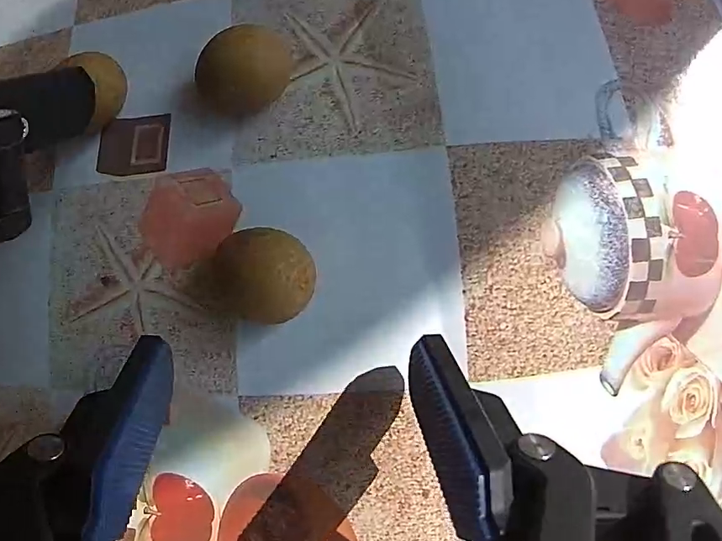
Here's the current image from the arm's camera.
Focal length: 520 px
Tallying items from right to left across the image, does the tan fruit at pixel (x=108, y=76) get tallied before the brown fruit at pixel (x=243, y=69)?
no
Suppose you trimmed away the left half of the picture. Would most of the brown fruit at pixel (x=243, y=69) remain?
no
